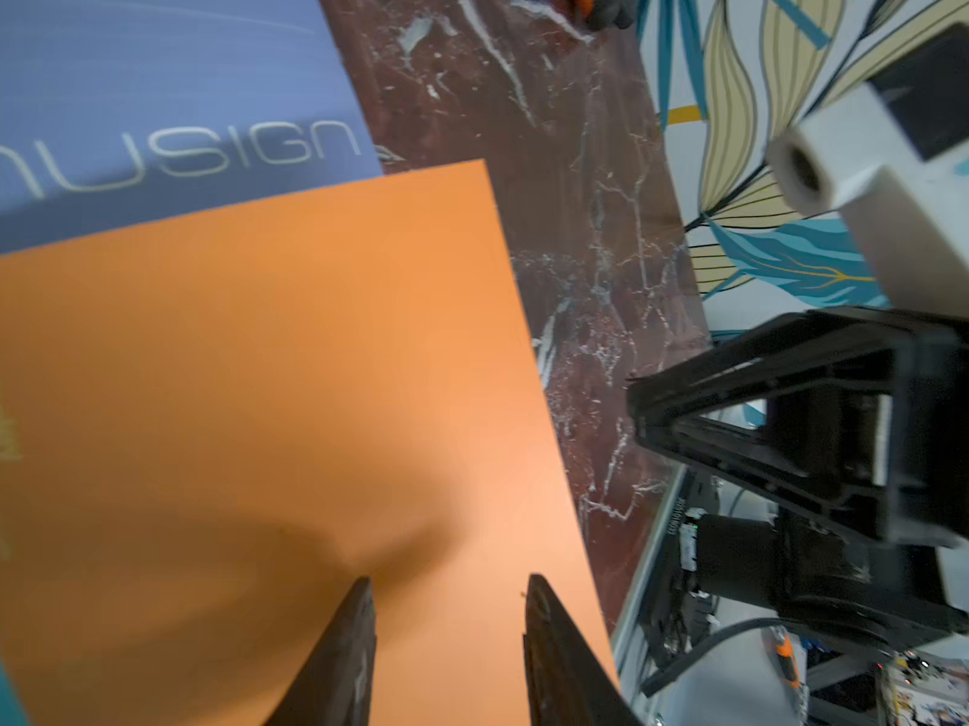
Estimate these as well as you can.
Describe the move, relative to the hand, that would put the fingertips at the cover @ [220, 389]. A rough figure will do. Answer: left: 2 inches / up: 2 inches / forward: 1 inch
